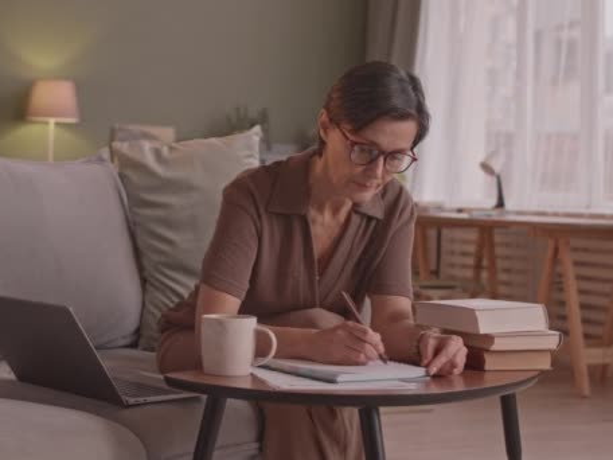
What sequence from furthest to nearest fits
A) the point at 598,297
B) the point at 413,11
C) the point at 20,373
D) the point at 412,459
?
the point at 413,11, the point at 598,297, the point at 412,459, the point at 20,373

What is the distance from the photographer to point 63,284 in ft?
8.04

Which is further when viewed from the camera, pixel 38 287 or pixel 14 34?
pixel 14 34

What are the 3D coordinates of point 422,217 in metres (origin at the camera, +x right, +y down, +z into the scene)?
(0.55, -0.06, 5.33)

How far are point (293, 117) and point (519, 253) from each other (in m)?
2.51

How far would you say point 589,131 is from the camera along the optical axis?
5.47 metres

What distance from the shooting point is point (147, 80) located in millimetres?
7552

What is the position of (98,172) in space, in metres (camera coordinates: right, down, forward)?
(-0.50, -0.14, 2.71)

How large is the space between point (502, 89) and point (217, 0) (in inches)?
95.9

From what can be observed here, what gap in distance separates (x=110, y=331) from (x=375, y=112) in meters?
0.96

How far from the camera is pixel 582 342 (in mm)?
4528

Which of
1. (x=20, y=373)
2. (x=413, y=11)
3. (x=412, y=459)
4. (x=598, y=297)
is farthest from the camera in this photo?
(x=413, y=11)

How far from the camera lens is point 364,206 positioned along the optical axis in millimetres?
2166

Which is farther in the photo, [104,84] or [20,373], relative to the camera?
[104,84]

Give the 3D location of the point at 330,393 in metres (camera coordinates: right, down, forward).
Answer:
(0.03, 0.22, 1.50)

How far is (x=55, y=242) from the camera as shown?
8.11ft

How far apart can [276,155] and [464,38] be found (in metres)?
1.59

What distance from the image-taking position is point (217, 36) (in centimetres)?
773

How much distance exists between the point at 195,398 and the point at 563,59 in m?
4.08

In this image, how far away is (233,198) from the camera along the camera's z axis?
2.10m

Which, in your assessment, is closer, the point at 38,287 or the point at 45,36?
the point at 38,287

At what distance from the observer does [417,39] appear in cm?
695

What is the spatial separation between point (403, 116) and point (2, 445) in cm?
85
